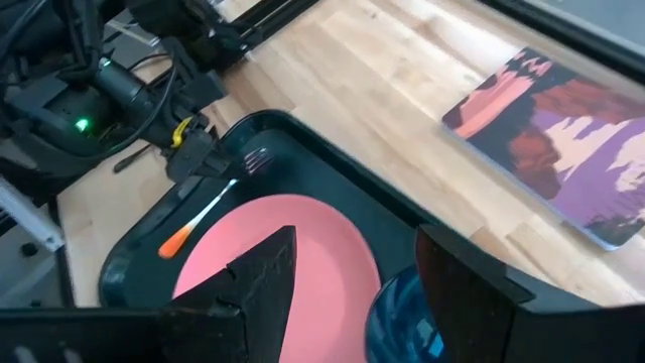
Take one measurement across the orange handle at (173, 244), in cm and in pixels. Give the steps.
Real size ~ 5.5 cm
Edges: (161, 257), (190, 228)
Size in the image = sqrt((190 - 161)**2 + (257 - 228)**2) = 41 px
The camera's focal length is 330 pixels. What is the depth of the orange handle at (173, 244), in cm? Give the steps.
Depth = focal length * real size / size in the image = 330 * 5.5 / 41 = 44.3 cm
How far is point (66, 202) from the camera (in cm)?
55.2
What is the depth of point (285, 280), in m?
0.086
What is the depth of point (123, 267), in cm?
44.7
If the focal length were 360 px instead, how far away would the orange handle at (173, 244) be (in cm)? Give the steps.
Depth = focal length * real size / size in the image = 360 * 5.5 / 41 = 48.3 cm
